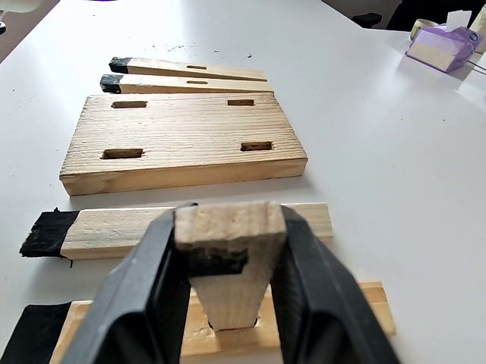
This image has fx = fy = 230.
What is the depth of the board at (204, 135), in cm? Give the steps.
Real size ≈ 20.5 cm
Edge pixels: (69, 146), (291, 128)
Size in the image = sqrt((291 - 69)^2 + (146 - 128)^2) = 223 px
Distance = focal length * real size / size in the image = 230 * 20.5 / 223 = 21.1 cm
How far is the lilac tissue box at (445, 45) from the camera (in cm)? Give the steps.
Real size ≈ 11.6 cm
Edge pixels: (418, 32), (469, 58)
Size in the image = sqrt((469 - 418)^2 + (58 - 32)^2) = 57 px
Distance = focal length * real size / size in the image = 230 * 11.6 / 57 = 46.8 cm
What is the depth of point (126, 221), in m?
0.162
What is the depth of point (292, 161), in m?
0.210
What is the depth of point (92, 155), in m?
0.193
